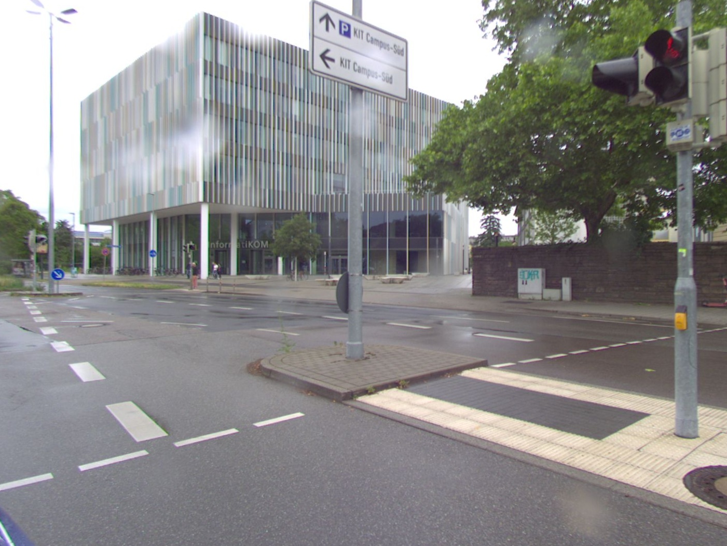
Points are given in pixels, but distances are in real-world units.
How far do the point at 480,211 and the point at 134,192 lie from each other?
55946 millimetres

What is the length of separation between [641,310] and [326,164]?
180 ft

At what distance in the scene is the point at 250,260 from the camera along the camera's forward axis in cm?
6915

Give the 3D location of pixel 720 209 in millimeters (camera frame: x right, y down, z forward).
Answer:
(13663, -2372, 18701)

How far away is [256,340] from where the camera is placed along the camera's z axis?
10.2 m

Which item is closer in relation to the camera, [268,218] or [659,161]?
[659,161]

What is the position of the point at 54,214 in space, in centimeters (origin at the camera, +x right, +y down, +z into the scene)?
(-1590, -293, 2817)

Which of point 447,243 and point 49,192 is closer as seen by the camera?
point 49,192

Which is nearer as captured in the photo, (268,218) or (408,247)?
(408,247)

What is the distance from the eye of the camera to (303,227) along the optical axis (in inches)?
1819

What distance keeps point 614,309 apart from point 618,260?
2923 mm

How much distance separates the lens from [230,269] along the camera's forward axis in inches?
2673

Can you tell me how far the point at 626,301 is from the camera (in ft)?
64.5

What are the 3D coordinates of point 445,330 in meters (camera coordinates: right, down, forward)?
(1.94, 1.31, 12.06)

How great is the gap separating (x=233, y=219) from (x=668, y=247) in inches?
2237

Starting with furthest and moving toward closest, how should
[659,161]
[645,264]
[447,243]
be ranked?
[447,243] → [645,264] → [659,161]

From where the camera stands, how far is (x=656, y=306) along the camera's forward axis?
18.4 meters

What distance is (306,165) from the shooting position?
217ft

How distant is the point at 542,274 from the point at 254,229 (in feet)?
169

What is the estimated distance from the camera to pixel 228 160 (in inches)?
2315

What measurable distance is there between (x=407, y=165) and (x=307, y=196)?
754 inches

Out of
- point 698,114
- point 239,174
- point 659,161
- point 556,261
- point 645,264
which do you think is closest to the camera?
point 698,114

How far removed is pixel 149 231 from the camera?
80290 millimetres
